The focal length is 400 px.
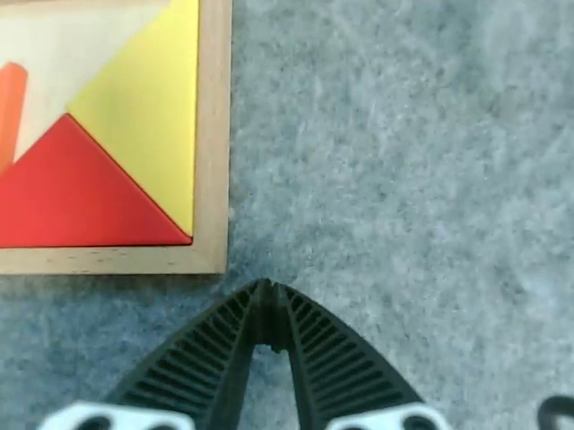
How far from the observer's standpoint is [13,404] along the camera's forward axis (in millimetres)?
140

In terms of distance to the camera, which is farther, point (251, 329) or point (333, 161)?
point (333, 161)

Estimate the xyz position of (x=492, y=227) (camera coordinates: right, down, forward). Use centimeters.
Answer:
(6.5, 0.4, 13.4)

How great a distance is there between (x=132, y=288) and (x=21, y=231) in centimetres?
4.3

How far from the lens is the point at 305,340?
0.329ft

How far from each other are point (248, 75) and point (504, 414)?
0.143 metres

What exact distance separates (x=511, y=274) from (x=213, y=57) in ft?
0.411

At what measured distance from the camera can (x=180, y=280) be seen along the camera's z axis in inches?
5.58

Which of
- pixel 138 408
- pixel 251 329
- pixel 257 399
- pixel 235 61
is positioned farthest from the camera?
pixel 235 61

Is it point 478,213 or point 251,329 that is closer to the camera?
point 251,329

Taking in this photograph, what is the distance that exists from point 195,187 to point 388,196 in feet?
0.216

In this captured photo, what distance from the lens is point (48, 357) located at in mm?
142

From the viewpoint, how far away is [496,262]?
0.132 metres

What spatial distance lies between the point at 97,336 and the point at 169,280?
3.1 centimetres

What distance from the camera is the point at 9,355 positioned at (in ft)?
0.471

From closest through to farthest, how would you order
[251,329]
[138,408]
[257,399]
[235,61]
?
1. [138,408]
2. [251,329]
3. [257,399]
4. [235,61]

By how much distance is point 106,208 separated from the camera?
0.138 meters

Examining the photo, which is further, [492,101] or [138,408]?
[492,101]

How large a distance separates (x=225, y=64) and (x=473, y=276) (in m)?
0.113

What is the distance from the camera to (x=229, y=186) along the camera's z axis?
5.74 inches

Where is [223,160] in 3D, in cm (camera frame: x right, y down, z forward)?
(-2.6, -1.9, 14.2)

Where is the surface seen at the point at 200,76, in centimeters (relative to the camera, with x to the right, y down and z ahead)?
(-3.4, -4.9, 14.3)

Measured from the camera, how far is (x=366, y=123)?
0.473 ft
